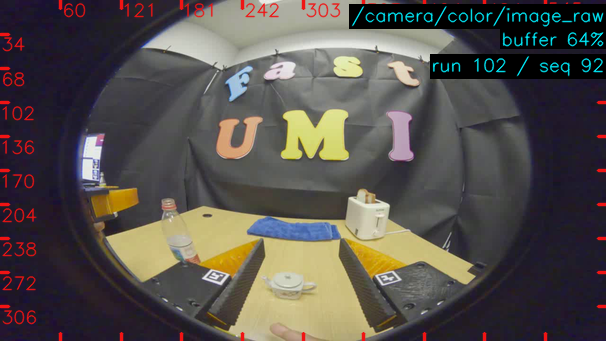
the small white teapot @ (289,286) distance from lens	22.5 centimetres
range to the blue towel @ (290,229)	62.3 centimetres
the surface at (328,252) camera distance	46.8 centimetres
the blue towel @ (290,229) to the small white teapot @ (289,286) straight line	39.9 centimetres
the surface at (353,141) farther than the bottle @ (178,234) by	54.1 centimetres
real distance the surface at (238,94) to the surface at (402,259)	134.3 centimetres
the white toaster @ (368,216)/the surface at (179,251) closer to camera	the surface at (179,251)
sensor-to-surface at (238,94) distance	85.5 centimetres
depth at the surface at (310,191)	80.7 centimetres
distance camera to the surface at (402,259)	36.6 centimetres
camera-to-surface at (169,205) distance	20.4 centimetres
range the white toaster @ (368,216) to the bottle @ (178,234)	57.5 centimetres
